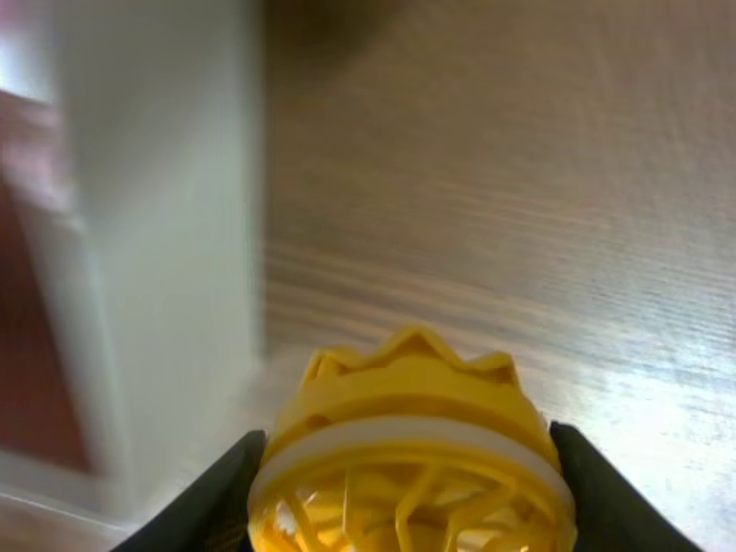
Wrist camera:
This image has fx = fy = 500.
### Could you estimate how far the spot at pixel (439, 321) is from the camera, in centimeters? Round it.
around 20 cm

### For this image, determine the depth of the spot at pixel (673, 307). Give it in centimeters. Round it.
around 17 cm

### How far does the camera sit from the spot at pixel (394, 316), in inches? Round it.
around 8 in

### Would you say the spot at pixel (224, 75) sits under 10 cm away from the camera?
no

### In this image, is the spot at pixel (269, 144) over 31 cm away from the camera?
no

